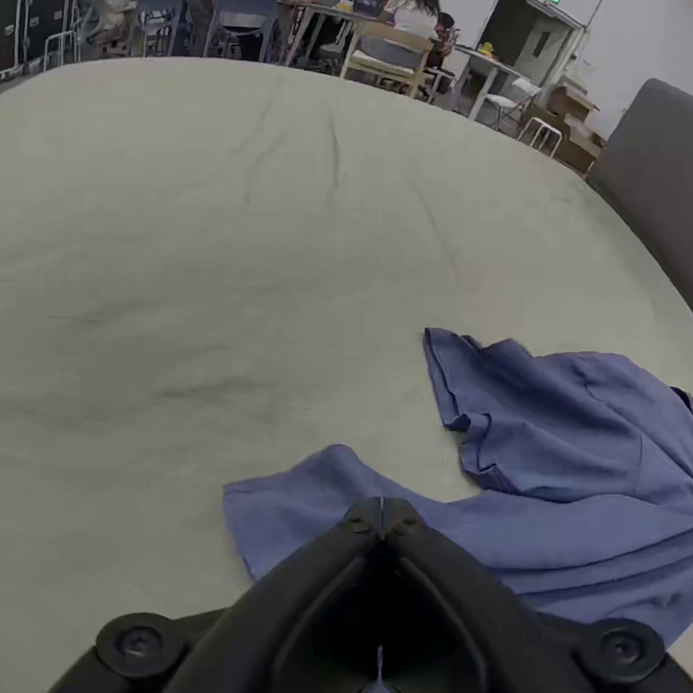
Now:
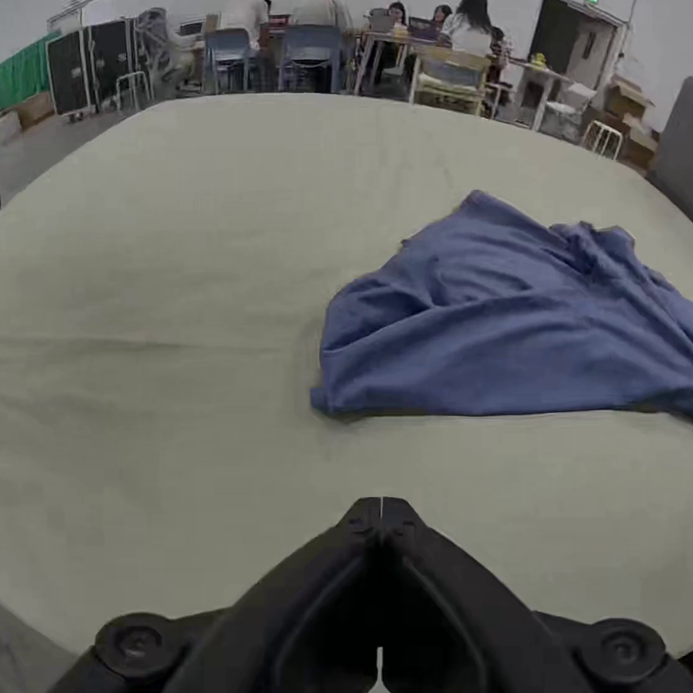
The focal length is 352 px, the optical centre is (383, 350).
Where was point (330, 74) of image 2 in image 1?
[261, 43]
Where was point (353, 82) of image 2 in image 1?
[285, 54]
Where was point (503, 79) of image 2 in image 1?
[445, 66]
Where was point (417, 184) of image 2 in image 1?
[288, 169]
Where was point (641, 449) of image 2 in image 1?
hidden
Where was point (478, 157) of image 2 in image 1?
[387, 138]
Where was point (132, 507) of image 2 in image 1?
out of view
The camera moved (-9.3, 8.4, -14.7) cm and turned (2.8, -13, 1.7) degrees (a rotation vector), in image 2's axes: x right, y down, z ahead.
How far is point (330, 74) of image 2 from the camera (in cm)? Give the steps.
Match in image 1: (261, 43)
Lens distortion: too large to triangulate
Estimated depth: about 232.8 cm
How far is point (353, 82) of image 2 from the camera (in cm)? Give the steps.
Match in image 1: (285, 54)
Lens distortion: too large to triangulate
Estimated depth: about 276.7 cm
